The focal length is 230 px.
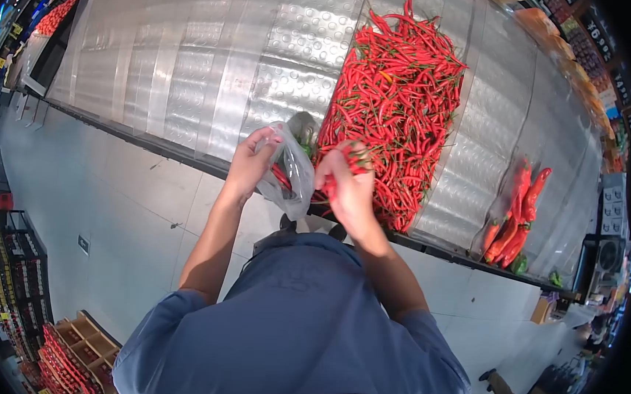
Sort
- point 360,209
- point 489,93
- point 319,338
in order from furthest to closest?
point 489,93, point 360,209, point 319,338

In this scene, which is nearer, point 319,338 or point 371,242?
point 319,338

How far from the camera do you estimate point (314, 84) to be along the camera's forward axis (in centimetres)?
55.2

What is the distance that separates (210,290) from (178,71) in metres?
0.677

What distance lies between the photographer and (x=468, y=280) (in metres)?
1.628

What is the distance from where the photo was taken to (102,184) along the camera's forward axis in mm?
1420

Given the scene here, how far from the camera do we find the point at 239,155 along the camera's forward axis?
384 mm

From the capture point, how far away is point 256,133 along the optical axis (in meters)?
0.402

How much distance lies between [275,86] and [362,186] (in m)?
0.404

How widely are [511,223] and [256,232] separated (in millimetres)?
1495

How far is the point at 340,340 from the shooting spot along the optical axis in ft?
0.719

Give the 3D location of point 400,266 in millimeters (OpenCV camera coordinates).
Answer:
(161, 131, 393)

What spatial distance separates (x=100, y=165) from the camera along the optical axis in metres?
1.389

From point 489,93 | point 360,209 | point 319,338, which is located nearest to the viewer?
point 319,338

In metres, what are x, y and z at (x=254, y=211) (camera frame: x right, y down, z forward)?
(-0.455, 0.113, 1.648)

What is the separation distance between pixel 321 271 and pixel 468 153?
554 mm

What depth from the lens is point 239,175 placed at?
37.5 cm

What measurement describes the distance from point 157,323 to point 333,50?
2.177 feet

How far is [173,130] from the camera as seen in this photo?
653 mm

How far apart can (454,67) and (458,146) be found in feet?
0.767

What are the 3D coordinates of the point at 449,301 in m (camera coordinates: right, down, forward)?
(1.327, 1.029, 1.769)

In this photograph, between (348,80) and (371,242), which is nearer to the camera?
(371,242)

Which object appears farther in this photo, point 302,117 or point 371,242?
point 302,117
